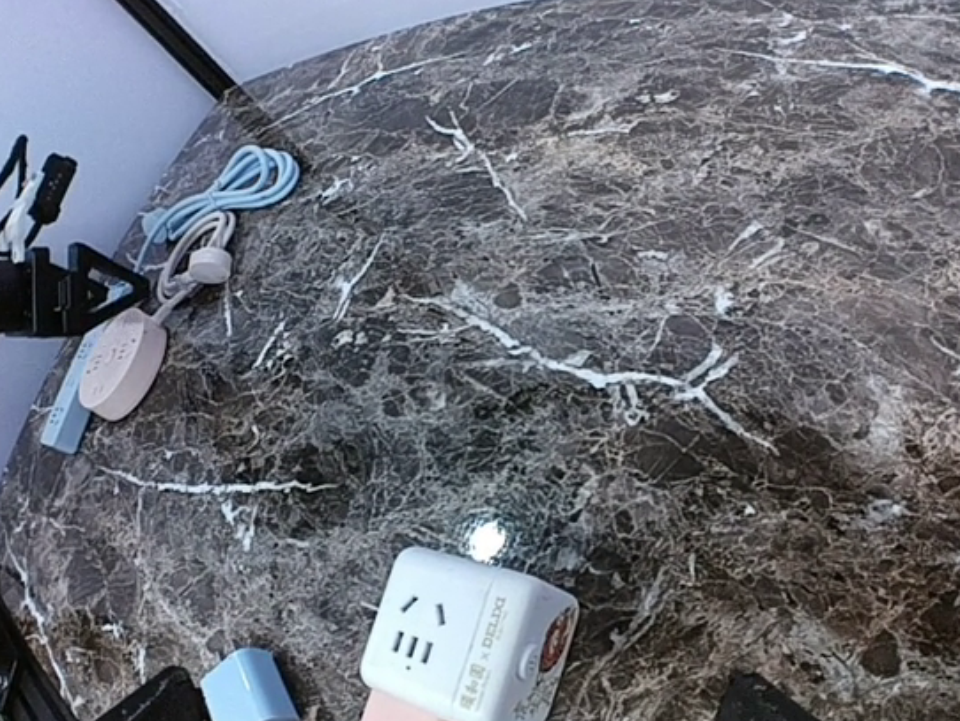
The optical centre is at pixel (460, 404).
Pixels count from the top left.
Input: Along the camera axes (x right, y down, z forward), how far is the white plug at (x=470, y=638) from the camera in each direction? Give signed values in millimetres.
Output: (3, 77, 190)
